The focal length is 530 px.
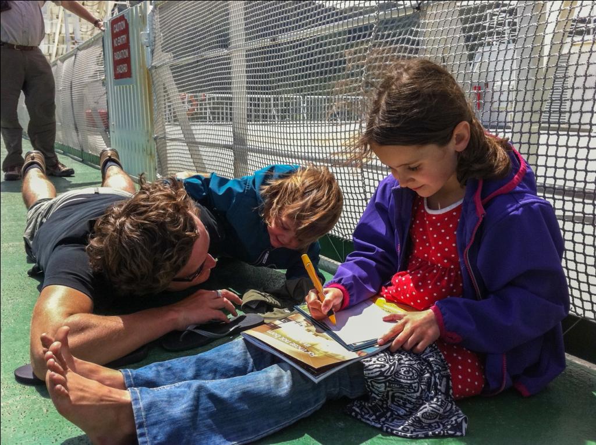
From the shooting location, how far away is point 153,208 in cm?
213

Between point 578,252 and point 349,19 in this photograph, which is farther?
point 349,19

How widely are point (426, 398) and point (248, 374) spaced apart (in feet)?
1.81

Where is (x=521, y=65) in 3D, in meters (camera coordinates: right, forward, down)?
(0.96, 2.28, -0.67)

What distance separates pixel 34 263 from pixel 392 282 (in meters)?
2.28

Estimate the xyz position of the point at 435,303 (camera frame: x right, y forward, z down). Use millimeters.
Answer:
(444, 1728, 264)

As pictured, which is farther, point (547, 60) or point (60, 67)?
point (60, 67)

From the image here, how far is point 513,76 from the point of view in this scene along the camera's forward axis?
2.35 m

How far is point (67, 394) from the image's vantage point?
1.39 metres

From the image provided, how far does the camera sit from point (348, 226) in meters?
3.15

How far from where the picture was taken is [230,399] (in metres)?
1.54

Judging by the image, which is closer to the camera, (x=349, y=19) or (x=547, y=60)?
(x=547, y=60)

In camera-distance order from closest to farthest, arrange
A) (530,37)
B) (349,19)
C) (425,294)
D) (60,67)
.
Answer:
1. (425,294)
2. (530,37)
3. (349,19)
4. (60,67)

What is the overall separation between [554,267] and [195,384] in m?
1.11

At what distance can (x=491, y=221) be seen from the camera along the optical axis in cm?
164

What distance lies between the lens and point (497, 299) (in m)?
1.64

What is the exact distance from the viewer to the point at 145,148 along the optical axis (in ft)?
18.4

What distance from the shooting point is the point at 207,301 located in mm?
2318

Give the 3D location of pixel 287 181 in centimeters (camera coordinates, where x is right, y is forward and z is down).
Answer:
(-5, 253, -20)

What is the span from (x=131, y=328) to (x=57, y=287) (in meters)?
0.32

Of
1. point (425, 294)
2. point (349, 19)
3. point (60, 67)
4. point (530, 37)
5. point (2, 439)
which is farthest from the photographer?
point (60, 67)

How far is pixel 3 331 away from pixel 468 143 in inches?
80.1

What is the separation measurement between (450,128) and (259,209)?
1.19m
